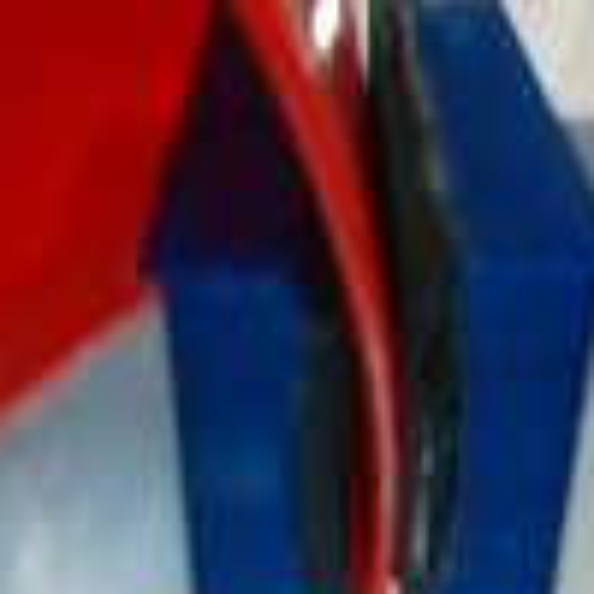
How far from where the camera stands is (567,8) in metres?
0.379

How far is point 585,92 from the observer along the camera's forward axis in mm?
395

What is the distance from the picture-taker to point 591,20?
0.381 metres

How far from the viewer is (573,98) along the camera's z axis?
397 millimetres

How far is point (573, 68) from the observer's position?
391 mm
